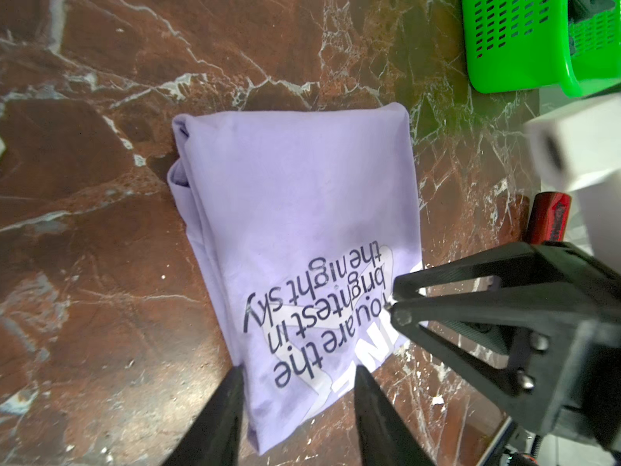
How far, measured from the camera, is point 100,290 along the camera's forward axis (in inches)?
5.15

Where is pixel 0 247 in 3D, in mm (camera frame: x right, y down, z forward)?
(-138, 6, 109)

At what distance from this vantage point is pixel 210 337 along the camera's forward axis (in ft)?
0.541

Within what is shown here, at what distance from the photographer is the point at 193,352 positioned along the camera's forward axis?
0.159 meters

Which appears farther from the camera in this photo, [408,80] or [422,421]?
[422,421]

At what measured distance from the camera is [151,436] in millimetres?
147

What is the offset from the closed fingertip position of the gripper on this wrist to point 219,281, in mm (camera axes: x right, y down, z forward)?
(-46, -25, 49)

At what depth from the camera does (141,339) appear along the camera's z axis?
142mm

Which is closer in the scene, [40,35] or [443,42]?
[40,35]

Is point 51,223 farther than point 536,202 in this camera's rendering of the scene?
No

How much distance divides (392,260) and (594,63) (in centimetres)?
54.5

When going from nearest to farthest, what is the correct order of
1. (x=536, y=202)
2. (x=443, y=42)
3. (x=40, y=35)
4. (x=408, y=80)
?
(x=40, y=35)
(x=408, y=80)
(x=443, y=42)
(x=536, y=202)

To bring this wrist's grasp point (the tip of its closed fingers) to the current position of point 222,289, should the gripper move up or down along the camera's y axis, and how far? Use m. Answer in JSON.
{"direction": "up", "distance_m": 0.021}

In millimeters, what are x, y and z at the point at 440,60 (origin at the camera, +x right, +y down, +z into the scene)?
(148, -185, 306)

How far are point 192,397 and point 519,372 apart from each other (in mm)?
179

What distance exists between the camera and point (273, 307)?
0.519 ft

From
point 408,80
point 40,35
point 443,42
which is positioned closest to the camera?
point 40,35

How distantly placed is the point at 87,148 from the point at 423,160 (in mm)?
291

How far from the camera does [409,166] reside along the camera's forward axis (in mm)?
236

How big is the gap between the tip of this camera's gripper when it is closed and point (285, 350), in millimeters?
70

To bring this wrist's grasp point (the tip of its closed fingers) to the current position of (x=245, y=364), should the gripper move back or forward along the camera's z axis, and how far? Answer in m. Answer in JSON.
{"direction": "forward", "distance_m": 0.050}

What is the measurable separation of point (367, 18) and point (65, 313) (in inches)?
11.73

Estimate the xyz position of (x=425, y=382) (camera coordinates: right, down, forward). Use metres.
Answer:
(0.133, 0.163, 0.313)

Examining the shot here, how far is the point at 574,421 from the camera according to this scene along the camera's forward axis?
123mm

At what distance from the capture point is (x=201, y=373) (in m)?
0.162

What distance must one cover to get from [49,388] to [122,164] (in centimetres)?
10.9

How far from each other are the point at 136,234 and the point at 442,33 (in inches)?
14.47
